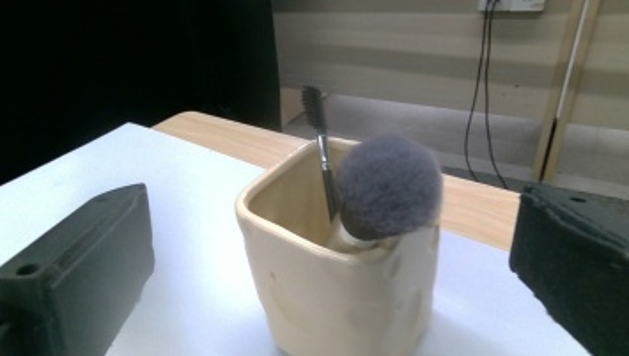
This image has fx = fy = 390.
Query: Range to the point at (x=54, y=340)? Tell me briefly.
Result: Depth: 0.058 metres.
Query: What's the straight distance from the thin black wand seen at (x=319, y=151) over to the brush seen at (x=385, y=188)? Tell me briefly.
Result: Close to 0.106 metres.
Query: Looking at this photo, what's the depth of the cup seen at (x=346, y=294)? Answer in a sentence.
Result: The camera is 0.154 metres from the cup seen at (x=346, y=294).
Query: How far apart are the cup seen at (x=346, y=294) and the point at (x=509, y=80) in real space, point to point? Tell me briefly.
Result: approx 1.308 metres
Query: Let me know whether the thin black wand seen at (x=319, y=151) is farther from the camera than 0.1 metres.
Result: yes
